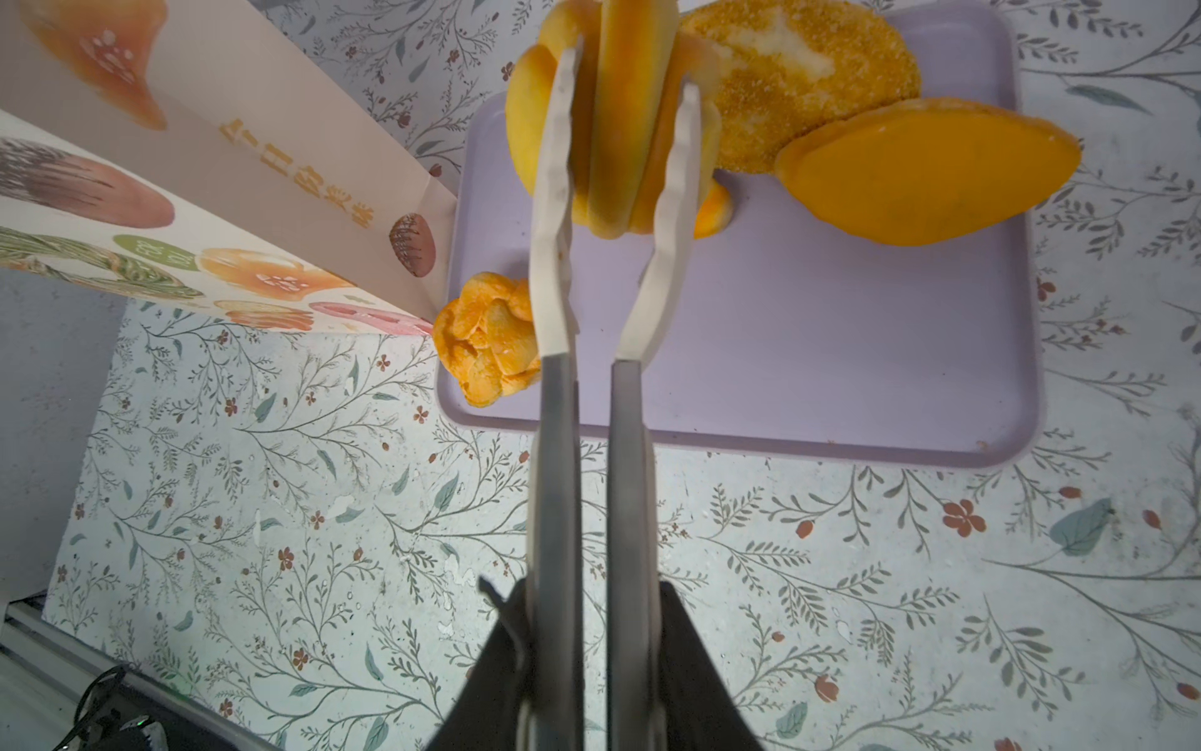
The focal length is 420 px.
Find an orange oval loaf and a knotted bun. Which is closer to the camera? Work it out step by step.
Orange oval loaf: at (930, 174), depth ≈ 21.5 cm
Knotted bun: at (486, 344), depth ≈ 29.4 cm
Comparison: 21.5 < 29.4
Closer to the camera: orange oval loaf
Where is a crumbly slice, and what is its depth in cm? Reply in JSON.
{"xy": [799, 79], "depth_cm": 23.7}
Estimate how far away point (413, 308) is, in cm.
32.0
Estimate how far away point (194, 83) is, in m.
0.19
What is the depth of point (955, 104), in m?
0.21
